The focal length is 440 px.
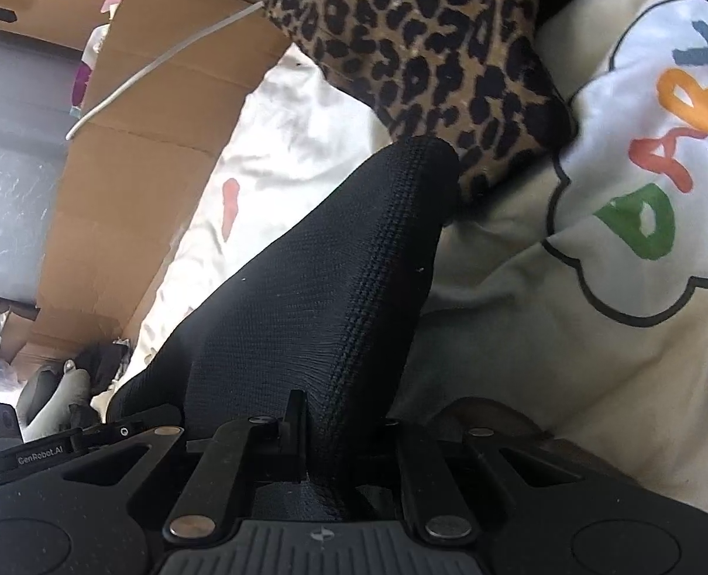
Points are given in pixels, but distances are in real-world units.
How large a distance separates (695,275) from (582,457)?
8.6 centimetres

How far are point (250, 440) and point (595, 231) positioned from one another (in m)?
0.16

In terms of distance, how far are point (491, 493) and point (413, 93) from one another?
0.23 metres

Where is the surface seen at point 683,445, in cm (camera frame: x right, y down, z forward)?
(12.5, 5.8, 12.1)

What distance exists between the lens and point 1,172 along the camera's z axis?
52.5 centimetres

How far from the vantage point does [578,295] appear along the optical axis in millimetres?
169

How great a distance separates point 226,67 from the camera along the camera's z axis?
0.46 meters

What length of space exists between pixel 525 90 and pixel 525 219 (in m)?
0.06

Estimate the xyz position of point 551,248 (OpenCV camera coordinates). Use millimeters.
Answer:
(89, -18, 182)

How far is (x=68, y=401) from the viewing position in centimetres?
73.6

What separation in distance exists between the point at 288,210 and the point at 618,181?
0.27 meters

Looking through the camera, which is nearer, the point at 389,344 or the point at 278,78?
the point at 389,344

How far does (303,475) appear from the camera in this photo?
89 millimetres

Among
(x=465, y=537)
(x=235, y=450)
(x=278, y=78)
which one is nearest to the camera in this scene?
(x=465, y=537)

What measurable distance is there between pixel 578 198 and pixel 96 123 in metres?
0.55

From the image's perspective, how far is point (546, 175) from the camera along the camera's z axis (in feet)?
0.60

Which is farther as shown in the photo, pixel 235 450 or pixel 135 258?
pixel 135 258

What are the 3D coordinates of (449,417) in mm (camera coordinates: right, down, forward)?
(47, 63, 202)

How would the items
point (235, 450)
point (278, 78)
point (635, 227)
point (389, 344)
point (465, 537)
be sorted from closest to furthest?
point (465, 537) < point (235, 450) < point (389, 344) < point (635, 227) < point (278, 78)

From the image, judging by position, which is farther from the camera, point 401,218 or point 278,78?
point 278,78

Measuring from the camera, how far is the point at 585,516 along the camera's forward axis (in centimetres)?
5.5

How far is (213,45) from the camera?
0.43 meters

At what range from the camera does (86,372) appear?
2.656 ft
